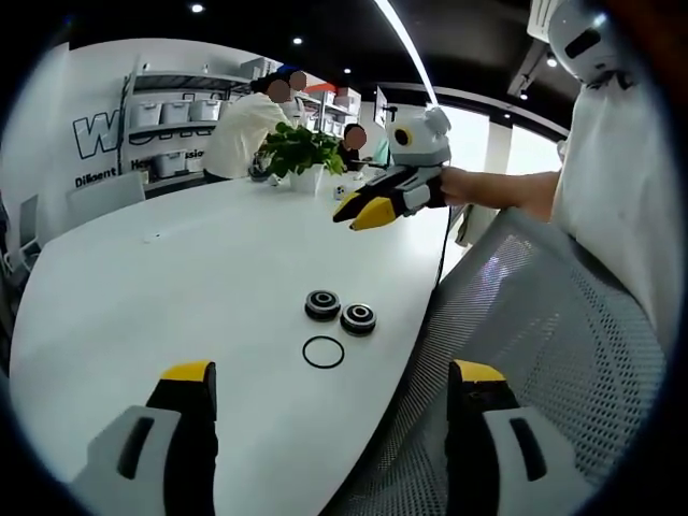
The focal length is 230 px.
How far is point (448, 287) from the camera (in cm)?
33.0
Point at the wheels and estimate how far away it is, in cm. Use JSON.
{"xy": [324, 304], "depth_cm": 26.9}
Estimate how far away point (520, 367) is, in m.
0.11
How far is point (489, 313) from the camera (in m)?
0.20
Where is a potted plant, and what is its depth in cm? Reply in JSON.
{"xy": [296, 151], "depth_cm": 81.2}
